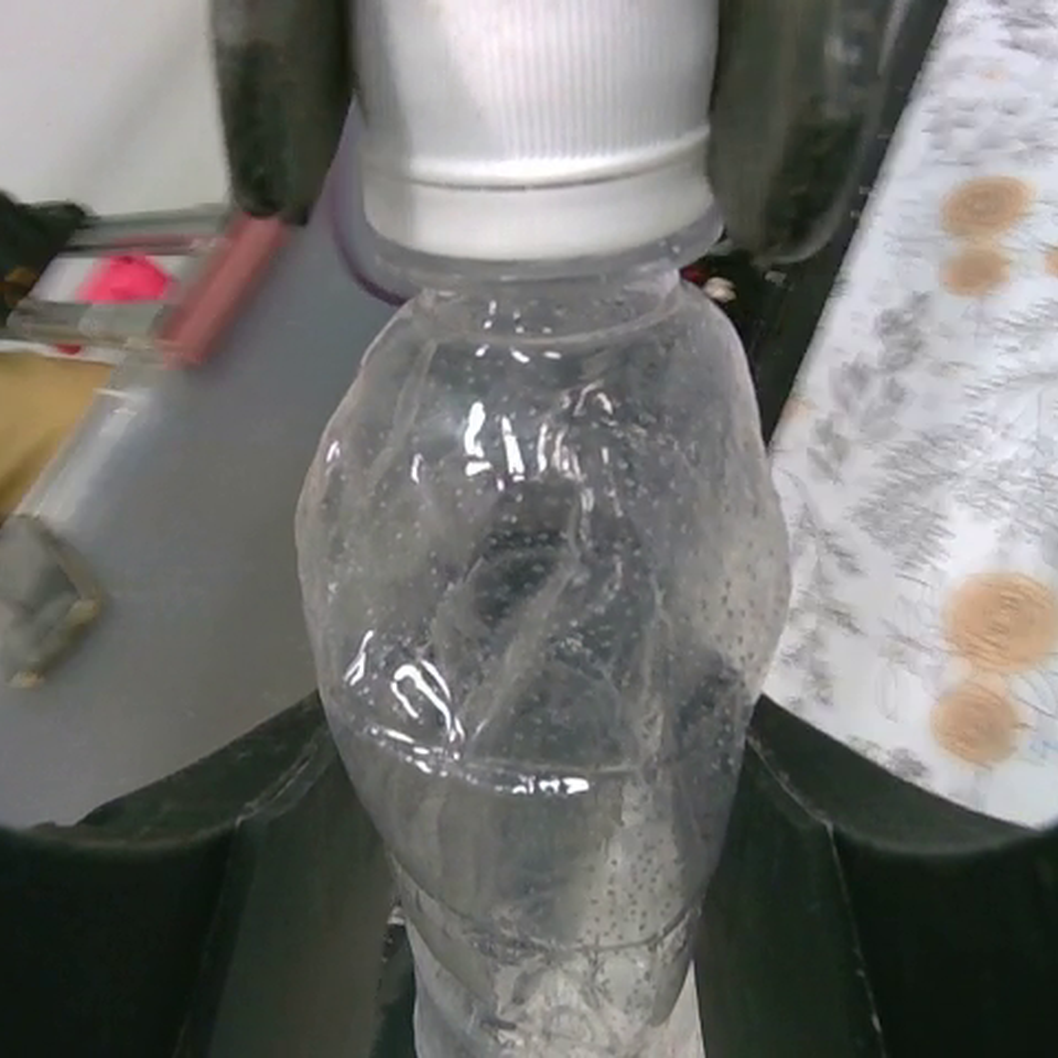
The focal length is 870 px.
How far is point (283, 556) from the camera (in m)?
0.531
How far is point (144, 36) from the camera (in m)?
1.905
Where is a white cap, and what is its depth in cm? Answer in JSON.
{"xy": [538, 126], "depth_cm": 6.2}
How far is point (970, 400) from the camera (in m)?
0.371
